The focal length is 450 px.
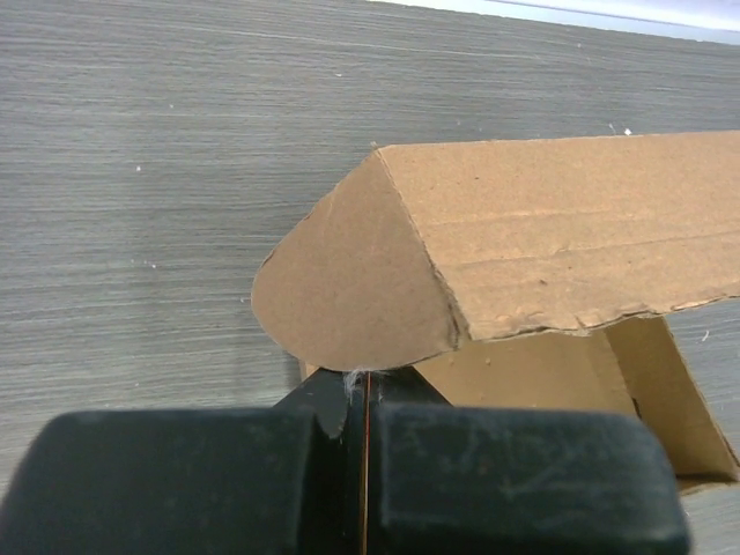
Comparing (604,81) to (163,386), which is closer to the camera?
(163,386)

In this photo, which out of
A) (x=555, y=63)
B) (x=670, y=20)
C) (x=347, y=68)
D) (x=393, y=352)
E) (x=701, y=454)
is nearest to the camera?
(x=393, y=352)

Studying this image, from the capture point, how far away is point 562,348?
0.36 metres

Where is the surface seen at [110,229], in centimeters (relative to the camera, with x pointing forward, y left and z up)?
(31.7, 18.4, 3.6)

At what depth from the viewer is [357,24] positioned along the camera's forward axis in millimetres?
381

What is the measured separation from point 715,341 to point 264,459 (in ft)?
1.73

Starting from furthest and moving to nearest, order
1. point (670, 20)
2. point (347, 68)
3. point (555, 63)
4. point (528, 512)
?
1. point (670, 20)
2. point (555, 63)
3. point (347, 68)
4. point (528, 512)

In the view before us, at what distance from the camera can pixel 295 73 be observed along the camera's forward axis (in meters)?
0.36

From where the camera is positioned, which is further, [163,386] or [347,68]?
[347,68]

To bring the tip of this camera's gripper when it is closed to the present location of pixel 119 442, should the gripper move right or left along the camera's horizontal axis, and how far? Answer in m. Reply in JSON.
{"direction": "left", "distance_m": 0.016}

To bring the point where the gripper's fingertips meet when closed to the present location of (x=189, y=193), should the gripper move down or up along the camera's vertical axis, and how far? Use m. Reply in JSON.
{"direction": "up", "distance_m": 0.081}

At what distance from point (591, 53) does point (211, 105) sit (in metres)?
0.36

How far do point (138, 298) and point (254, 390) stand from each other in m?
0.10

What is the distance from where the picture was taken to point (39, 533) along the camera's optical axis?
29 millimetres

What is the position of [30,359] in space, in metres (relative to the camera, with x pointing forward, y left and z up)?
(0.297, 0.226, -0.053)

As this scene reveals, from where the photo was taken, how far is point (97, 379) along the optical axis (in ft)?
1.00

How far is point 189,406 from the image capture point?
31.7cm

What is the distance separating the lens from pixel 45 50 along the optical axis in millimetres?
320

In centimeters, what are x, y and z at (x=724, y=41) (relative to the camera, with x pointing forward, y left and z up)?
(48.1, -37.9, 25.6)

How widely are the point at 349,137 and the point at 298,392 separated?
0.31 meters

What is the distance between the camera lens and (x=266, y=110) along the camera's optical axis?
0.35 metres

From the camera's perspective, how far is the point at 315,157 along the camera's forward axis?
1.178 ft

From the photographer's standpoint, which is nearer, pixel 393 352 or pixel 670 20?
pixel 393 352

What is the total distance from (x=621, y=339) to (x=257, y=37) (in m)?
0.38

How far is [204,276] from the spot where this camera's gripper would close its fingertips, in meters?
0.22

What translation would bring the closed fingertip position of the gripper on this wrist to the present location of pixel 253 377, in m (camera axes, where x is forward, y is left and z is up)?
(0.180, 0.083, -0.054)

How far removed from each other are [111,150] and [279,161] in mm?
119
